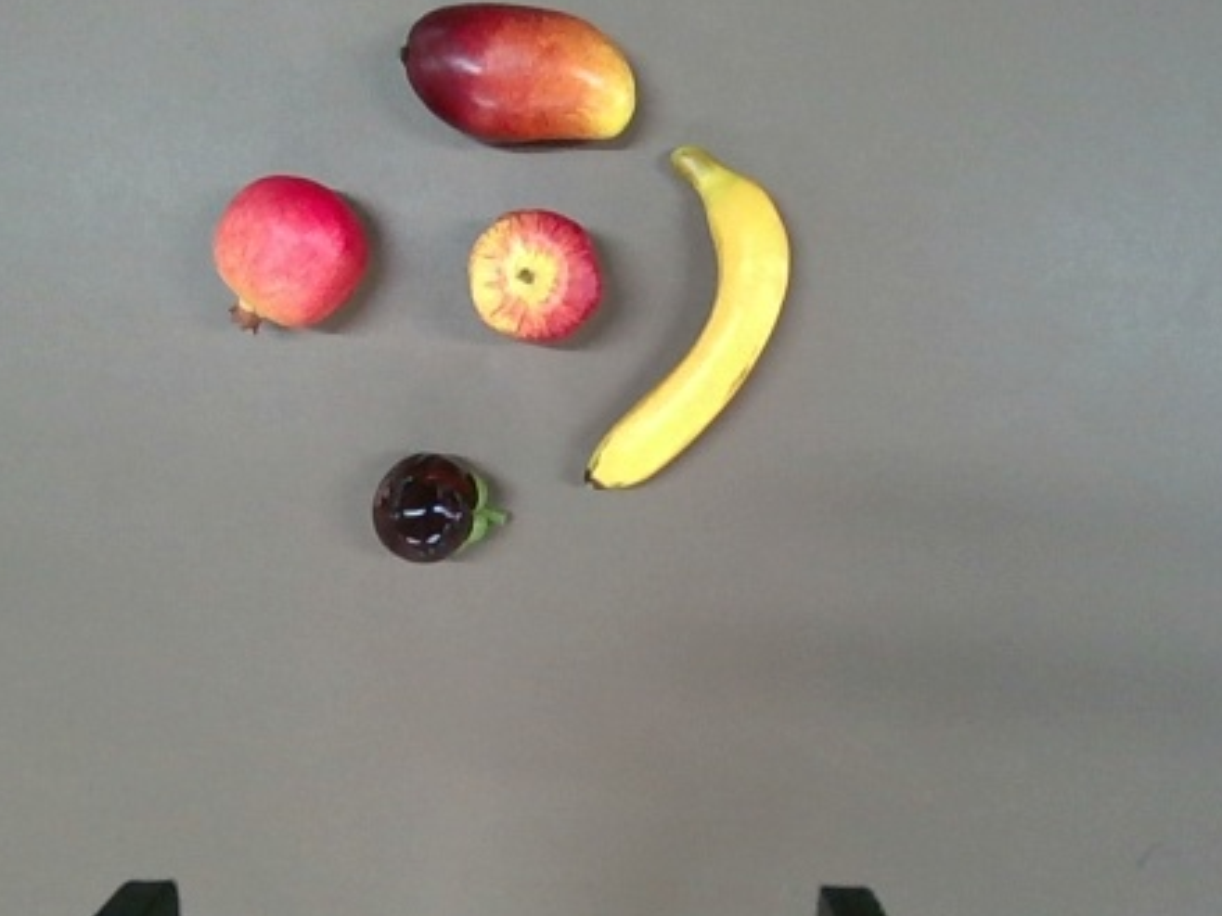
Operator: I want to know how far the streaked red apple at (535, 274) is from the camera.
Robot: Estimated at 550 millimetres.
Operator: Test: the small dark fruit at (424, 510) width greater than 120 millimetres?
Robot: Nope
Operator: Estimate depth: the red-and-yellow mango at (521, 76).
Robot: Looks like 541 millimetres.
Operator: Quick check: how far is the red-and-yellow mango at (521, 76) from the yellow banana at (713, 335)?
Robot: Looks like 165 millimetres.
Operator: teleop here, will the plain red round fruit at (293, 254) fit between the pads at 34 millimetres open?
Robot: Nope
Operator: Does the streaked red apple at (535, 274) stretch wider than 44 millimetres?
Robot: Yep
